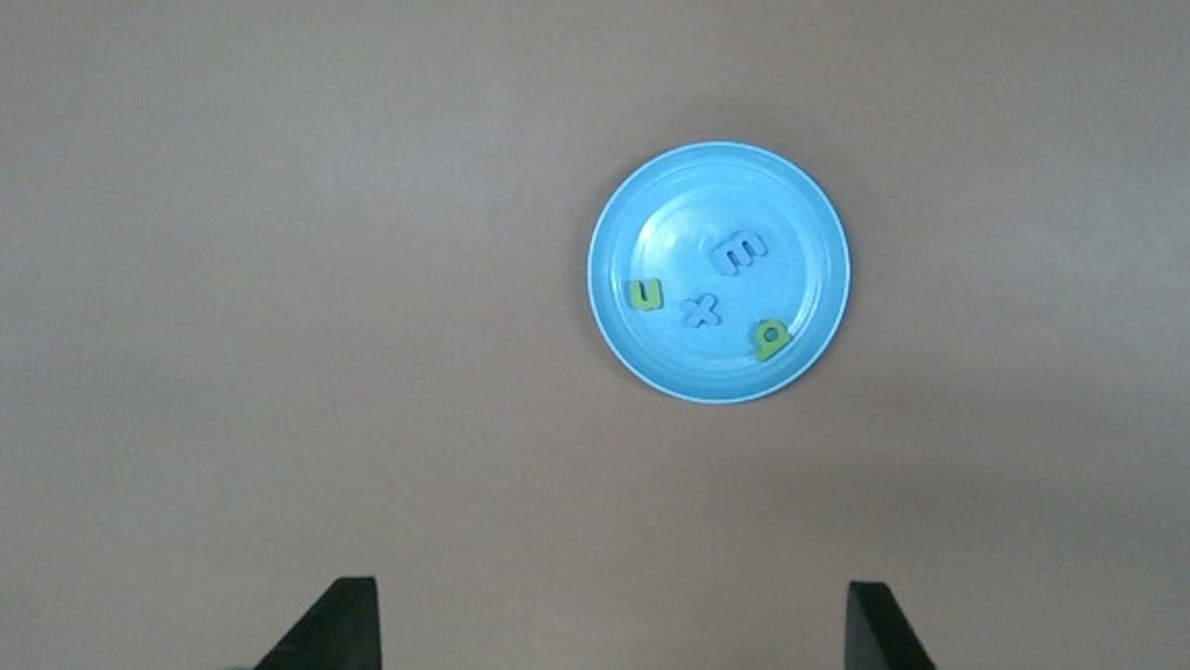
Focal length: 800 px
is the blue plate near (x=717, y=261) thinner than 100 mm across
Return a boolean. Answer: False
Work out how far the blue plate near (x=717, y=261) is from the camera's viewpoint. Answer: 622 mm, roughly.
